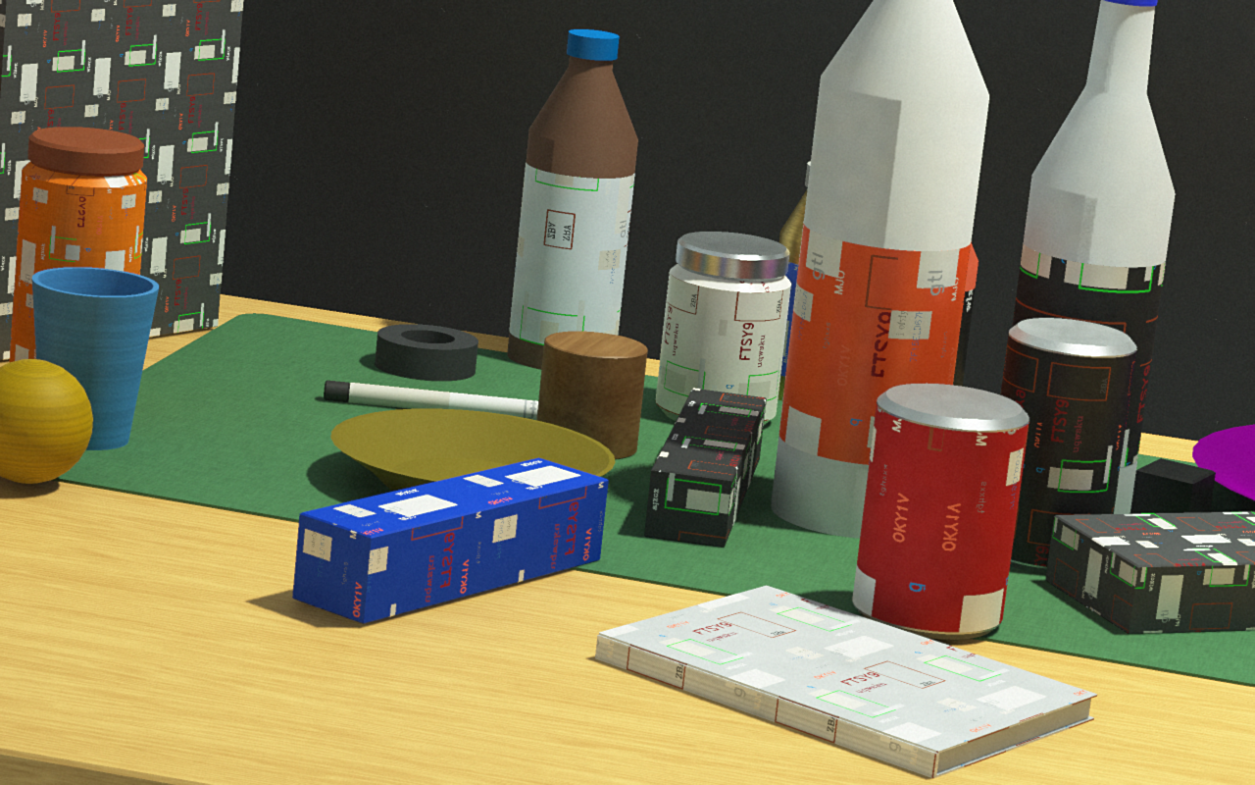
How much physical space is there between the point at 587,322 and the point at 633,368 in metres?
0.187

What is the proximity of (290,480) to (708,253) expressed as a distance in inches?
11.95

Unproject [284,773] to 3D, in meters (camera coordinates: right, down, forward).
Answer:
(-0.141, 0.157, 1.578)

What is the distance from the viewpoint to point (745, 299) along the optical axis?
2.162m

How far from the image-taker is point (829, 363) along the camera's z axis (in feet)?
6.509

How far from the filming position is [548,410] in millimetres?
2100

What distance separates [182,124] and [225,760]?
0.729 meters

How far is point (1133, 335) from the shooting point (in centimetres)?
201.8

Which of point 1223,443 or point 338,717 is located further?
point 1223,443

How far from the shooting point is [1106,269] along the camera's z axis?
200.2 centimetres

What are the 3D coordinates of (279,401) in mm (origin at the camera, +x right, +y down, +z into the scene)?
(-195, 5, 2147)

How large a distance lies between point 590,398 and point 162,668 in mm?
454

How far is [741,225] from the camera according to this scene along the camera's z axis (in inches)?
104.81

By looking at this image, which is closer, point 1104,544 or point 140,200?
point 1104,544

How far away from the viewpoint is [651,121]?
2659 millimetres

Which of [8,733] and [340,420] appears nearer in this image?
[8,733]

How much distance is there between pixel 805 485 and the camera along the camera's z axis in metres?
2.004
